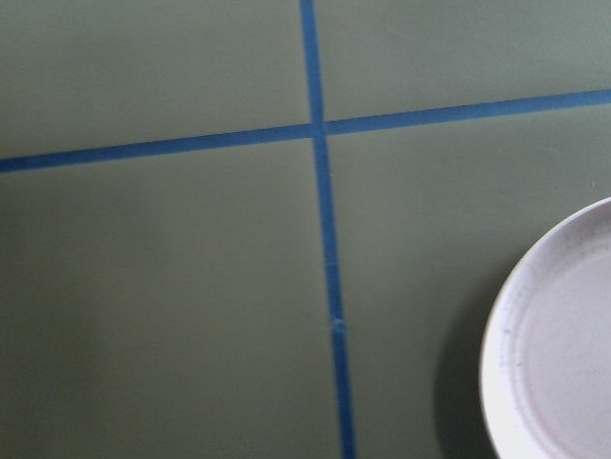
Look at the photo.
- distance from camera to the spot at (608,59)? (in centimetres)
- 31.5 cm
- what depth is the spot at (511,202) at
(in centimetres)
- 31.9 cm
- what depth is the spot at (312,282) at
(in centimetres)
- 32.5 cm
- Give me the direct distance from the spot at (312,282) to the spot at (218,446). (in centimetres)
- 12.9 cm
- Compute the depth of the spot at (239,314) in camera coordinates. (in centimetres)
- 32.7 cm
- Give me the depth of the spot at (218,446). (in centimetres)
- 32.7 cm
